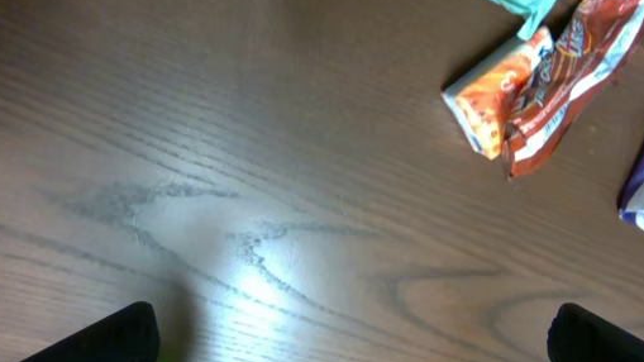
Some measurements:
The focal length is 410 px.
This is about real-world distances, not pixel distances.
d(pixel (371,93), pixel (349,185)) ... 6.6 centimetres.
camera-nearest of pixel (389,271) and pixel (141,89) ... Pixel (141,89).
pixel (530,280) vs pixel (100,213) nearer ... Pixel (100,213).
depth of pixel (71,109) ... 26.1 centimetres.
